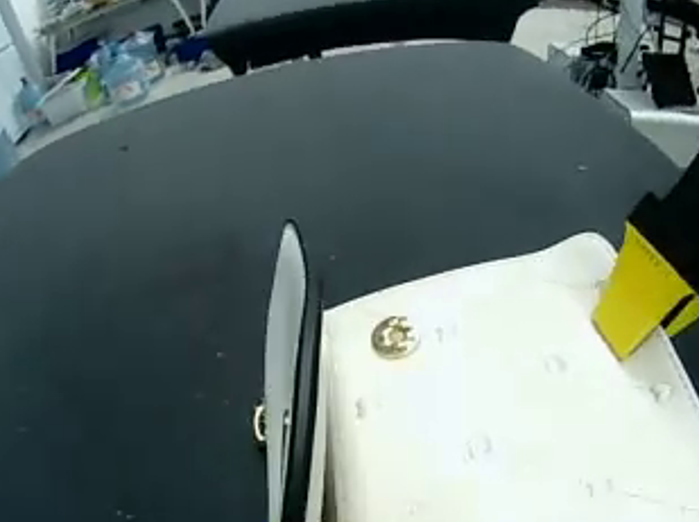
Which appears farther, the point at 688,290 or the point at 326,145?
the point at 326,145

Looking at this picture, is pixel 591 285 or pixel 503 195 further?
pixel 503 195

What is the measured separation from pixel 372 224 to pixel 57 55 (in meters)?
4.819

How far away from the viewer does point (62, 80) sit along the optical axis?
344.0 centimetres

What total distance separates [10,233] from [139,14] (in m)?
4.513

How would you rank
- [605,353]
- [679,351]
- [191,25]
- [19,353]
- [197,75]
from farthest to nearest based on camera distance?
1. [191,25]
2. [197,75]
3. [19,353]
4. [679,351]
5. [605,353]

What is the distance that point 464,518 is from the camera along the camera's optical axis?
4.68 inches

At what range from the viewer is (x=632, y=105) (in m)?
1.438

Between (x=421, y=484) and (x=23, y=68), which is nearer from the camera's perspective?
(x=421, y=484)

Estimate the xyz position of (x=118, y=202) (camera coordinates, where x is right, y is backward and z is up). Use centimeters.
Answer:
(-19.4, -37.8, 5.8)

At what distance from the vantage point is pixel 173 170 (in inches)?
15.70

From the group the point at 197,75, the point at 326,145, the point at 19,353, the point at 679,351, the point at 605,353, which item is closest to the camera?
the point at 605,353

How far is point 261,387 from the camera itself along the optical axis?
212 millimetres

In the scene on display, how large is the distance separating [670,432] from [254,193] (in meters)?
0.298

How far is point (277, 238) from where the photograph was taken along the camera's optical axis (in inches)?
11.73

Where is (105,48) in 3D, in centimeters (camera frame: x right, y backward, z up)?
(-190.9, -334.2, 188.3)

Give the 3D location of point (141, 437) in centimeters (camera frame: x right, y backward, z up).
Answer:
(-9.9, -20.0, -8.1)

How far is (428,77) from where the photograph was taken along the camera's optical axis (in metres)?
0.474

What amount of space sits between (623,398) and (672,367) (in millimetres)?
23

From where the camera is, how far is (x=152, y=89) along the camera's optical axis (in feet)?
11.021

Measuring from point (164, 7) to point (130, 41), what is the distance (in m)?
0.749

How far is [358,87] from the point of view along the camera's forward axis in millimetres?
475

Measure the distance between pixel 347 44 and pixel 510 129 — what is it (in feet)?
2.143
